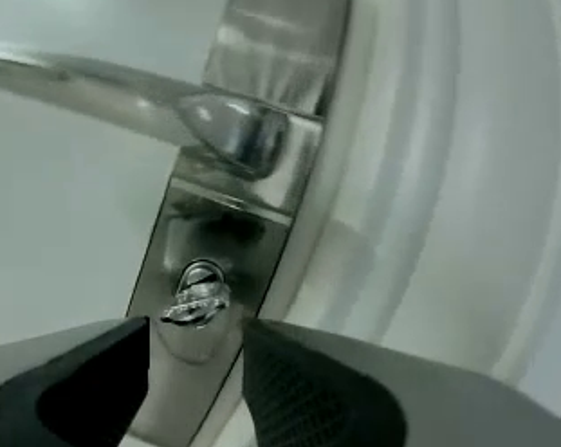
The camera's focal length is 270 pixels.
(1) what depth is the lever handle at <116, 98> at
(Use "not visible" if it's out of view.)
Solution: Maybe 6.9 centimeters.
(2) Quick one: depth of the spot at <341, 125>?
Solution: Approximately 14.5 centimeters.
